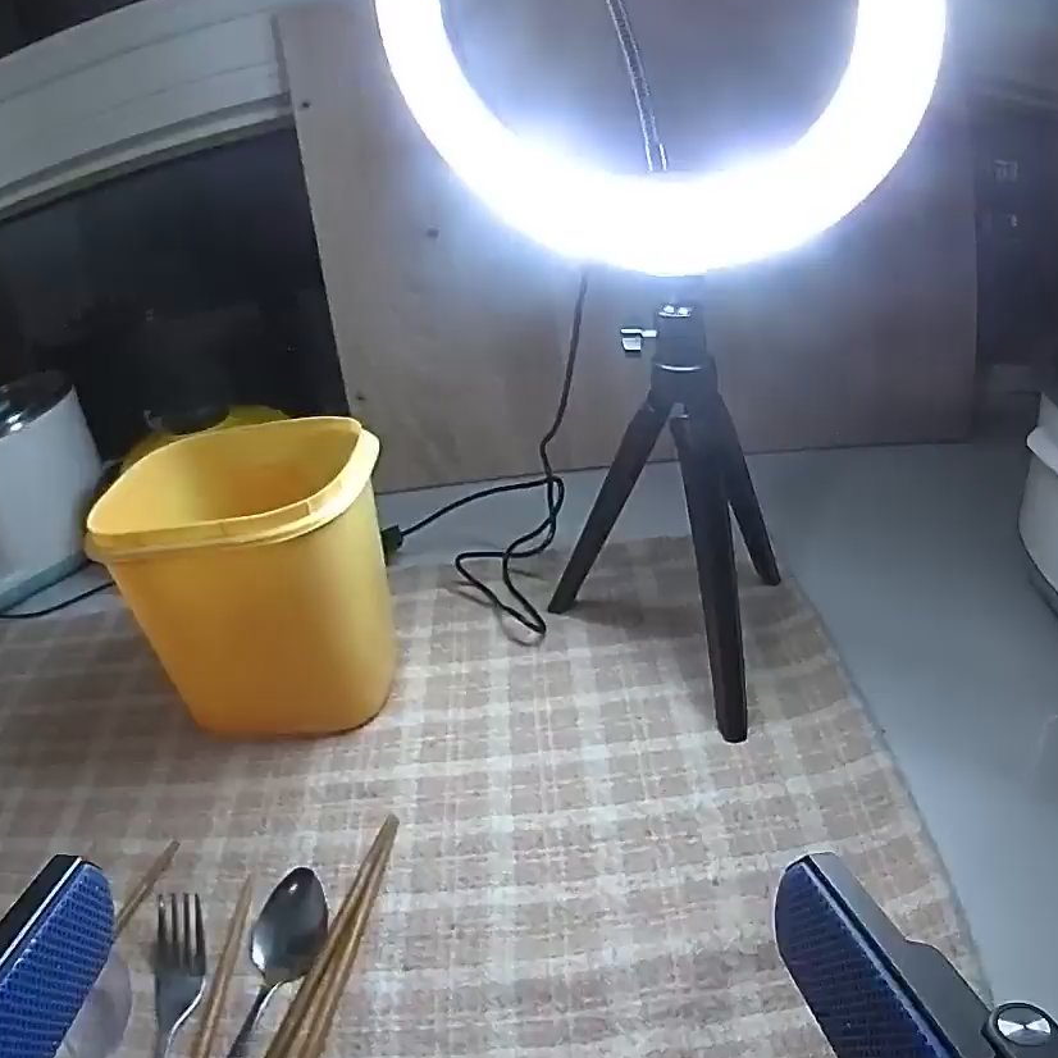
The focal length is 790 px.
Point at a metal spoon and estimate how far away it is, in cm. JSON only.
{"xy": [286, 944], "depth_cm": 31.5}
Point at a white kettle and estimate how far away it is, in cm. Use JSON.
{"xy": [9, 470], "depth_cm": 55.8}
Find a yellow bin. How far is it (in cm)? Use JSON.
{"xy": [237, 539], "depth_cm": 33.5}
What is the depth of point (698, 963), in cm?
28.4
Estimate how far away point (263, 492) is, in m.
0.442
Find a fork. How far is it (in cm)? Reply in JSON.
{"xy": [179, 915], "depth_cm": 33.8}
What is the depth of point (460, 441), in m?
0.630
